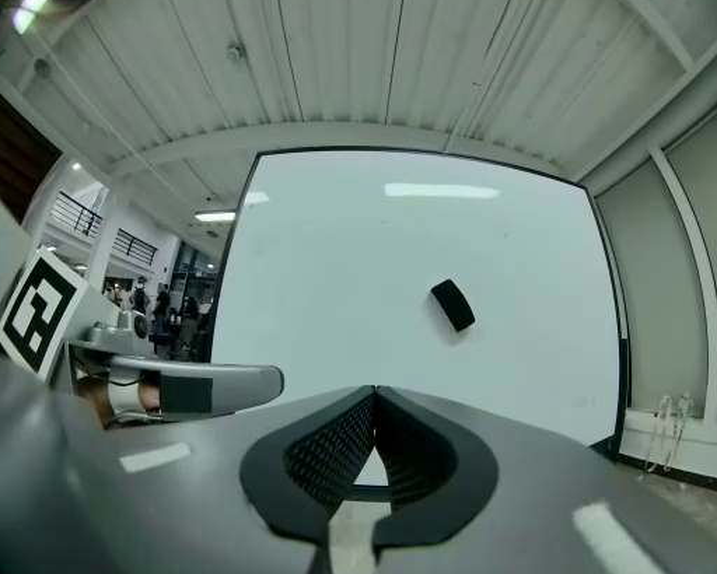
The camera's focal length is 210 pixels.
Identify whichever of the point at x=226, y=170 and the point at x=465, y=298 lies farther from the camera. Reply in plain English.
That's the point at x=226, y=170.
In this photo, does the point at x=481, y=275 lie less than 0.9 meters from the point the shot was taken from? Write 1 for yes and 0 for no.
1
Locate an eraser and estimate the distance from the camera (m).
x=454, y=305, 0.401 meters
